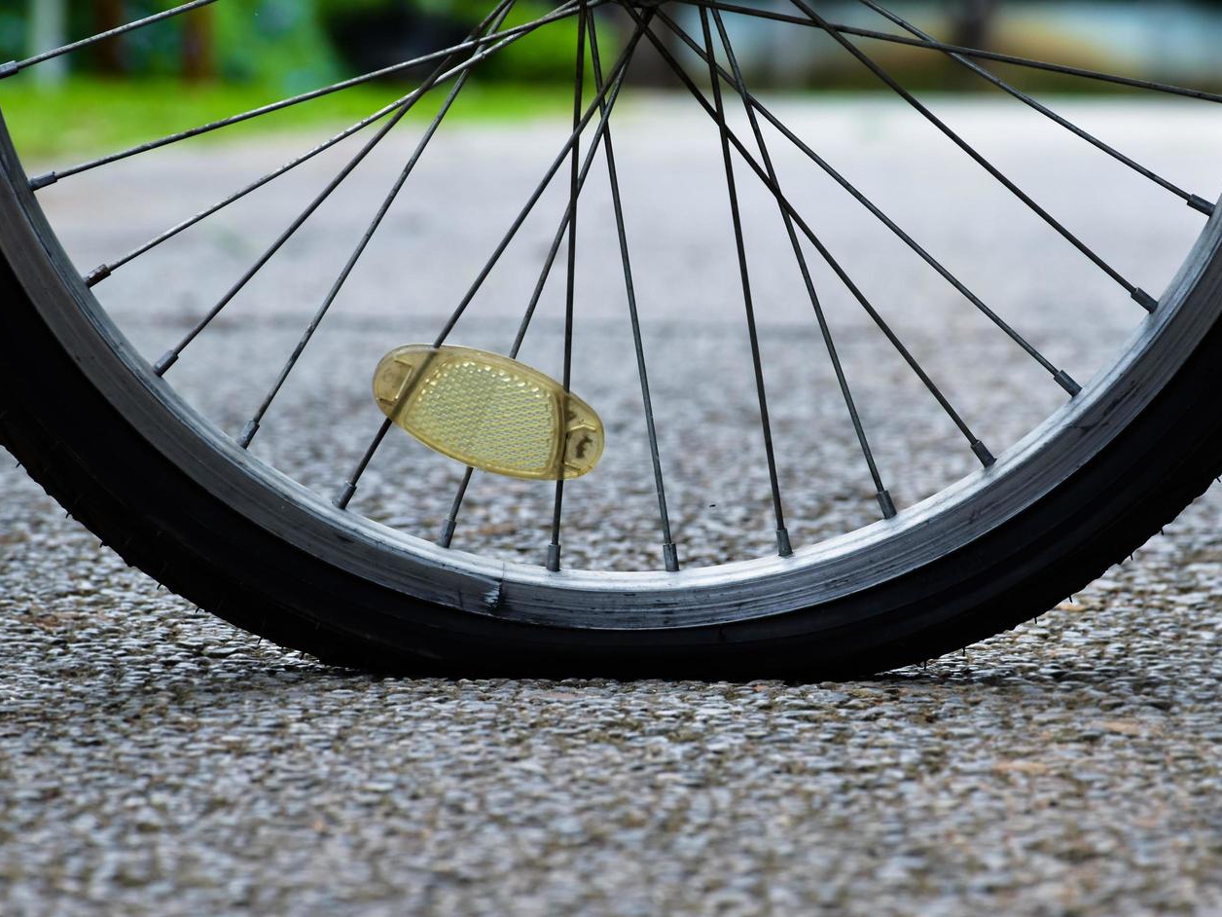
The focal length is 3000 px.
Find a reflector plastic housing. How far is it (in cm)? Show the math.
Position in the image: (487, 412)
Edges: (376, 371), (603, 451)
Size in the image = sqrt((603 - 376)^2 + (451 - 371)^2) = 241 px
Real size: about 9.3 cm
Distance = focal length * real size / size in the image = 3000 * 9.3 / 241 = 115.8 cm
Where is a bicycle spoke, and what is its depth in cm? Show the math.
Position in the image: (637, 336)
Edges: (595, 46), (670, 569)
Size in the image = sqrt((670 - 595)^2 + (569 - 46)^2) = 528 px
Real size: about 20.5 cm
Distance = focal length * real size / size in the image = 3000 * 20.5 / 528 = 116.5 cm
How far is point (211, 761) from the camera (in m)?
1.061
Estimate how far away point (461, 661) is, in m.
1.146
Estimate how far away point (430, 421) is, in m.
1.158
